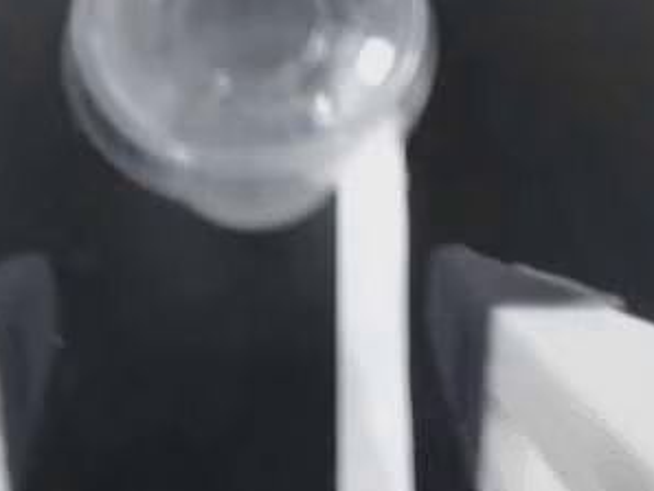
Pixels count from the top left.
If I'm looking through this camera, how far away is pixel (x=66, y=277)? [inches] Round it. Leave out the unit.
7
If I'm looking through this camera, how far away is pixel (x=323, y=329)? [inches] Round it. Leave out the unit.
7
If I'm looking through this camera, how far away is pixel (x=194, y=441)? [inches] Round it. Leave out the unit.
6
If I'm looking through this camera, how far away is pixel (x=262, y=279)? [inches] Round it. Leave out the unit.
7
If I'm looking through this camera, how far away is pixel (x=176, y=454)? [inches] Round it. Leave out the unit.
6
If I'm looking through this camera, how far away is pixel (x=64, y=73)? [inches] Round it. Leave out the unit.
7
